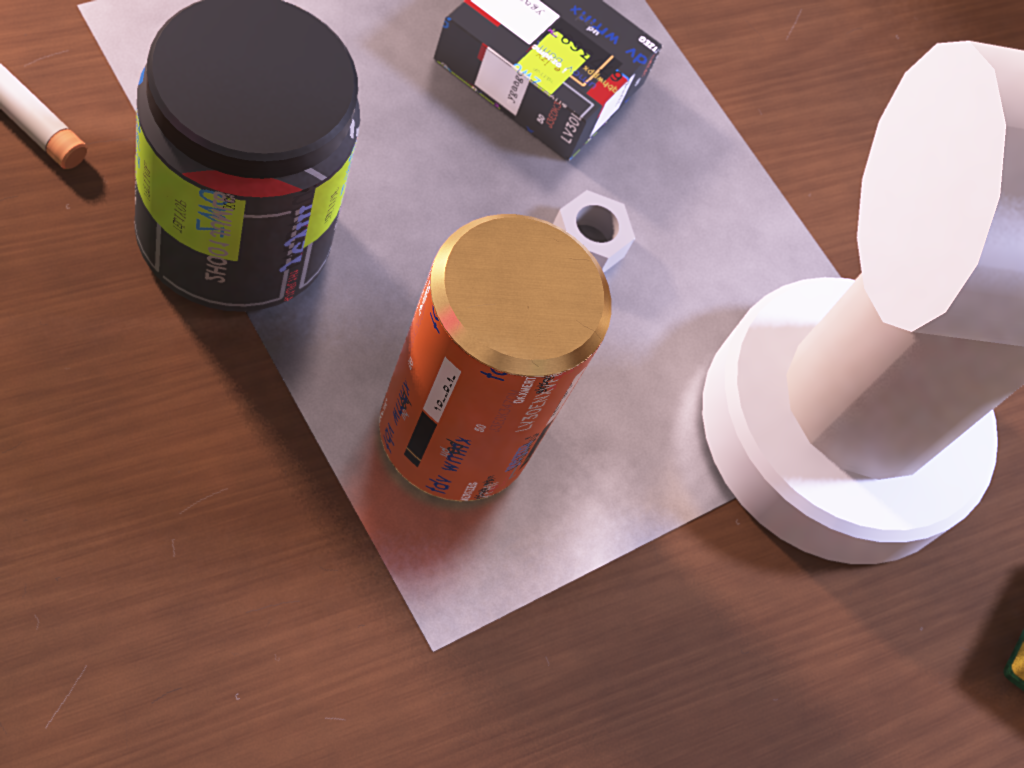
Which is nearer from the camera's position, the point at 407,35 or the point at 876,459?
the point at 876,459

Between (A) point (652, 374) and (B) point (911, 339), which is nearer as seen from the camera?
(B) point (911, 339)

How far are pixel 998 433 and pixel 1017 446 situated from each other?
0.011m

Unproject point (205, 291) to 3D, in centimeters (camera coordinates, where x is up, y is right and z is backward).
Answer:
(3.8, -12.6, -58.6)

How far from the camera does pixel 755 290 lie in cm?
67.7

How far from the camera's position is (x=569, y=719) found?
1.835 feet

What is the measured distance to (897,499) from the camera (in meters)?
0.600

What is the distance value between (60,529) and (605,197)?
283 millimetres

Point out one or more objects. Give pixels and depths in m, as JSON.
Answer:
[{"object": "box", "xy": [548, 63], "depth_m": 0.668}, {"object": "nut", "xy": [602, 220], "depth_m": 0.664}]

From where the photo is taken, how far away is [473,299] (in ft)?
1.612

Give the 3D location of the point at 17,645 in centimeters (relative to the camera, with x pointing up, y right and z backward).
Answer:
(-9.6, -18.1, -52.2)

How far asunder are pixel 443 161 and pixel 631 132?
10.0cm

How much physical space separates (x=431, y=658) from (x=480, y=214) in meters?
0.213

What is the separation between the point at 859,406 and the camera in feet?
1.861

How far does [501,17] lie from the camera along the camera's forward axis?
674mm

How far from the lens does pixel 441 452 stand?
1.804 ft

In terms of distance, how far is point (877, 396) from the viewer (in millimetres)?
557

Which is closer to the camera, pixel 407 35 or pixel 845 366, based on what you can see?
pixel 845 366
